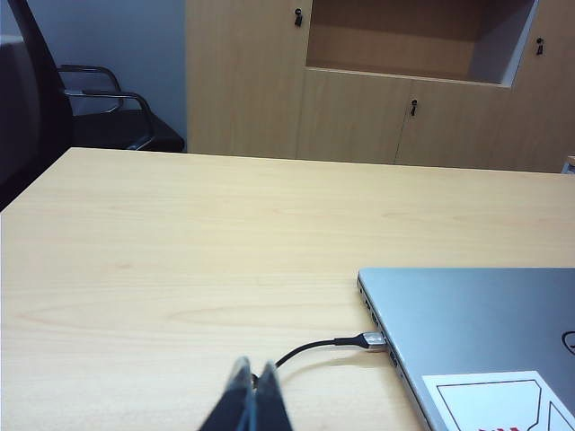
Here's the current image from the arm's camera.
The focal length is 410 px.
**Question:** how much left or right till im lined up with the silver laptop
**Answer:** right: 15.5 centimeters

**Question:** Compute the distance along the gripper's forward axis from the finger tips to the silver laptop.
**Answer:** roughly 17.4 centimeters

